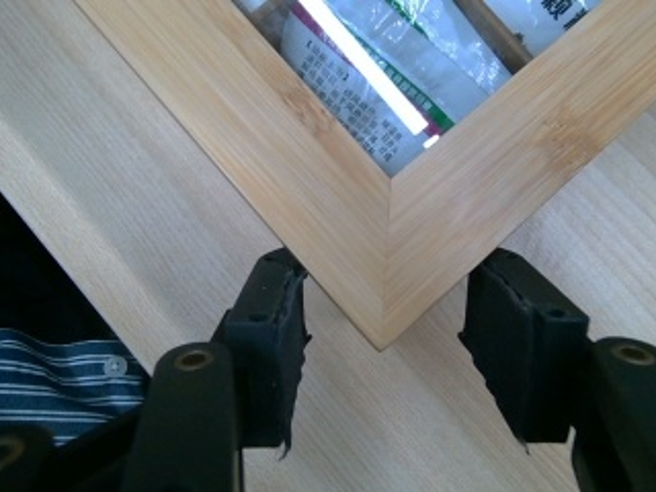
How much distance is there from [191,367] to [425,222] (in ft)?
0.152

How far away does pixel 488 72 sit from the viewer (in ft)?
0.375

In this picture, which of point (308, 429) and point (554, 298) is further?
point (308, 429)

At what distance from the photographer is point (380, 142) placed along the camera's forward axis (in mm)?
117

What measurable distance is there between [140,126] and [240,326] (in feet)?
0.479

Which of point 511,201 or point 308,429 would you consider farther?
point 308,429

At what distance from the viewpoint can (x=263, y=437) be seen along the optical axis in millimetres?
76

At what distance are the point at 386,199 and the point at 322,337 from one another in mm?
110

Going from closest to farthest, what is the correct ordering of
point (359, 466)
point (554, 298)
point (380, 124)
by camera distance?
point (554, 298) → point (380, 124) → point (359, 466)

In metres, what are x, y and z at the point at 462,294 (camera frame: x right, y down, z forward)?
(0.055, 0.020, 0.181)

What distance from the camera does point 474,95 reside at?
0.114 m

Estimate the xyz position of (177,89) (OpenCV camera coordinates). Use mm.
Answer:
(-27, -29, 83)

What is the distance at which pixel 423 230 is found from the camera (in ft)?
0.266

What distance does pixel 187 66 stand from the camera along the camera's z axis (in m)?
0.083

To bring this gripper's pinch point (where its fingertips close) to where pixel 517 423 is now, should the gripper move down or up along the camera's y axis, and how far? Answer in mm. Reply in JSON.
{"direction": "down", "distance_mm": 24}

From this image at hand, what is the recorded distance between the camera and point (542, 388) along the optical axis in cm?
7.2

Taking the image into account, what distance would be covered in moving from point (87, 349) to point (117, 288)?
0.067m

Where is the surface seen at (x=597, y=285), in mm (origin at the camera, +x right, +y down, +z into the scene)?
(113, 17, 181)

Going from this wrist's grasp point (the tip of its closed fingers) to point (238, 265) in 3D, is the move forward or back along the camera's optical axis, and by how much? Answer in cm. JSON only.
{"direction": "forward", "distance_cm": 7.1}

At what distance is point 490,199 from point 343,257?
0.029 metres

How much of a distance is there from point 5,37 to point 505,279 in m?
0.222

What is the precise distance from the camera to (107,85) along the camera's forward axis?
190 mm

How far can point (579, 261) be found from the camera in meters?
0.181

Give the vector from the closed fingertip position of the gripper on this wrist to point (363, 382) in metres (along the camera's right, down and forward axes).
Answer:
(0.000, 0.048, 0.067)

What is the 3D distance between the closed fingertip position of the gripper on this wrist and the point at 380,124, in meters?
0.040

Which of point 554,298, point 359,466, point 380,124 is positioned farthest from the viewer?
point 359,466

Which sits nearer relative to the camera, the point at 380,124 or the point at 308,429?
the point at 380,124
